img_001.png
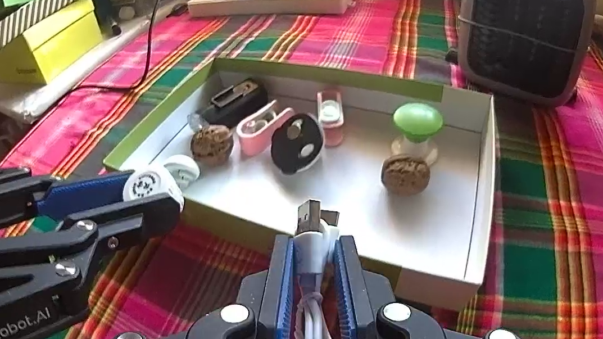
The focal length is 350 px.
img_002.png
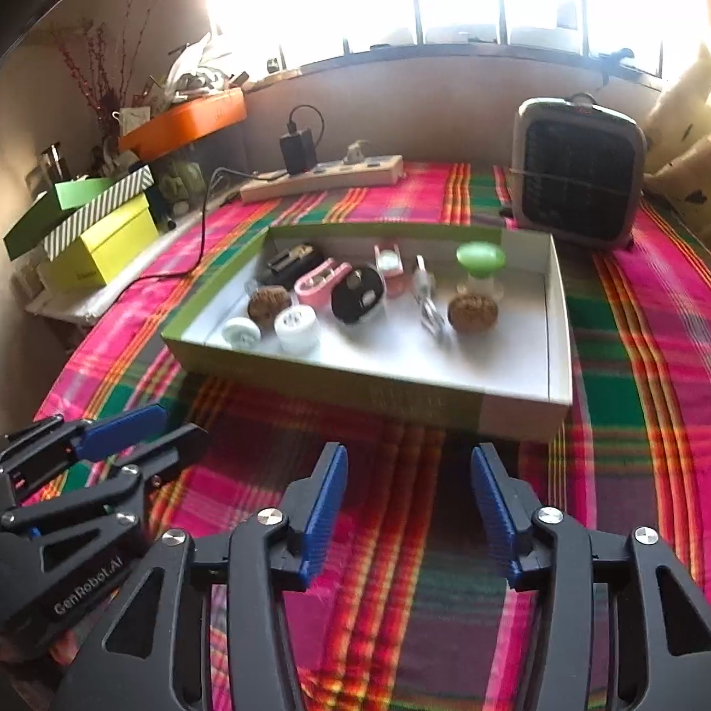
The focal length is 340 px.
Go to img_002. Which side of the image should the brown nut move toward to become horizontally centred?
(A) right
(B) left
B
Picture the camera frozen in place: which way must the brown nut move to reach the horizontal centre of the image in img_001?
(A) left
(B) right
B
